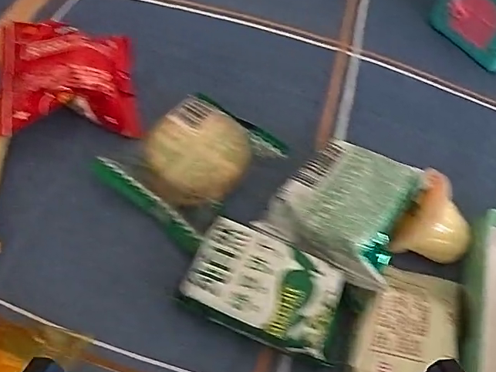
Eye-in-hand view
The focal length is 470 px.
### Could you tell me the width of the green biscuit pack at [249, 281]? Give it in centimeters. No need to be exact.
4 centimeters.

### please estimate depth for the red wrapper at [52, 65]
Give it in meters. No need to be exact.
0.21 meters.

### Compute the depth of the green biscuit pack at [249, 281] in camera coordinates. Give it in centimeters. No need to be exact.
20 centimeters.

